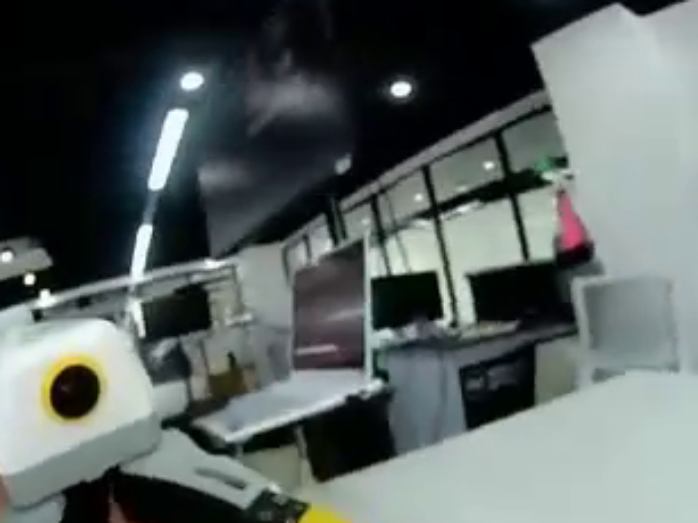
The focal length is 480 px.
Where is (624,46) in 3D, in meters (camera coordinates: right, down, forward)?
(1.522, -1.353, 2.240)

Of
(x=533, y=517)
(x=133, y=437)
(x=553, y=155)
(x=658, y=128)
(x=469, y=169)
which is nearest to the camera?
(x=133, y=437)

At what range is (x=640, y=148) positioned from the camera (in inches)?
87.80

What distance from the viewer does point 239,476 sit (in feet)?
0.60

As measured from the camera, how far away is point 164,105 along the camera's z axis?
2.86 m

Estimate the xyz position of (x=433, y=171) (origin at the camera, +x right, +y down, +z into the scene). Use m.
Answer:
(0.739, -0.828, 4.228)

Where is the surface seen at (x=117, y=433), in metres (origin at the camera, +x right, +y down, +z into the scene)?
(-0.094, 0.064, 0.167)

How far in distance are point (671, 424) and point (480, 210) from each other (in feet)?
11.05

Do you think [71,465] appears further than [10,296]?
No

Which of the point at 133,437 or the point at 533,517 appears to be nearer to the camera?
the point at 133,437

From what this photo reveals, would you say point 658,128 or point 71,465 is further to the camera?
point 658,128

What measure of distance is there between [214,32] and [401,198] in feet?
8.56

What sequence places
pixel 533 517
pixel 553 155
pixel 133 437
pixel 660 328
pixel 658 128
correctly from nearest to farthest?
pixel 133 437, pixel 533 517, pixel 660 328, pixel 658 128, pixel 553 155

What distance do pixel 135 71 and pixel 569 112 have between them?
243.6 centimetres

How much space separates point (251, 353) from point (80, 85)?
3003 millimetres

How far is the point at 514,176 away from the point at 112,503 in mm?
3740

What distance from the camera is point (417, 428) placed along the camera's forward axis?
7.430ft

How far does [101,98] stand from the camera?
253.0 cm

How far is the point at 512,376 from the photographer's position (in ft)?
7.28

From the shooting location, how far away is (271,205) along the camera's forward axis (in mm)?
780

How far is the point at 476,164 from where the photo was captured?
384.0 centimetres

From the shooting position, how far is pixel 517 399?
2216 mm

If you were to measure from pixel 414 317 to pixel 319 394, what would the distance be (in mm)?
2200
